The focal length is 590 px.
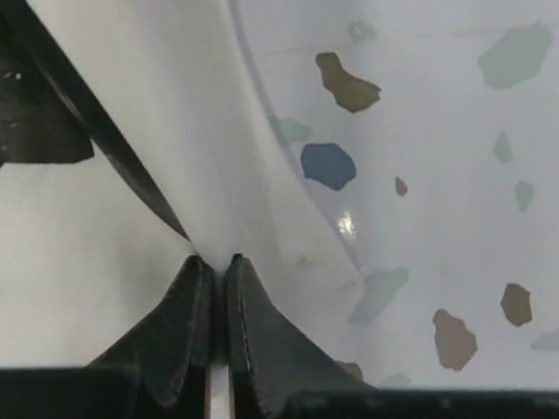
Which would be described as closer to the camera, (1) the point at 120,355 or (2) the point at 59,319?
(1) the point at 120,355

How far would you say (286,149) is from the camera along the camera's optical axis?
16.0 cm

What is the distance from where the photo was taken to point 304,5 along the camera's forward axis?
0.148 metres

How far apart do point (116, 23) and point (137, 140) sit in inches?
1.09

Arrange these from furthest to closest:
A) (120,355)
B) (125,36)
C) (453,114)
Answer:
1. (453,114)
2. (125,36)
3. (120,355)

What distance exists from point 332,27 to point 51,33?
6.8 cm

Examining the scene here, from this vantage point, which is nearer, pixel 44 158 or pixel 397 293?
pixel 44 158

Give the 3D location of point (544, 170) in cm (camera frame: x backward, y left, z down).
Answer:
(-16.2, -7.0, -1.0)

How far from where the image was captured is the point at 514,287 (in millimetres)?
173

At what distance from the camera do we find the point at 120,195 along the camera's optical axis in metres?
0.160

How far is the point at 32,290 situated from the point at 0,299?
0.42 inches

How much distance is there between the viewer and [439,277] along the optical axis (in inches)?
6.77

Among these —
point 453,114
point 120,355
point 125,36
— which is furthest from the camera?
point 453,114

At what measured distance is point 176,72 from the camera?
14.7cm

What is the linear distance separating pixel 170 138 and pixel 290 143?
1.33 inches

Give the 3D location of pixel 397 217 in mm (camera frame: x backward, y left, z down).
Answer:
(-166, -32, 2)

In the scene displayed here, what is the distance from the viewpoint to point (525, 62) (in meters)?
0.153

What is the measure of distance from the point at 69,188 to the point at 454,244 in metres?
0.108

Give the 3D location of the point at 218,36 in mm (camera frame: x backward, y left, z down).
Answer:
(-148, 16, -44)

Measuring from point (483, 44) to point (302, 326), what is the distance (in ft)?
0.300

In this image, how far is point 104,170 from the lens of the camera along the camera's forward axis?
0.157 meters

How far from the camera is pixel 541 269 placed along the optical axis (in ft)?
0.562
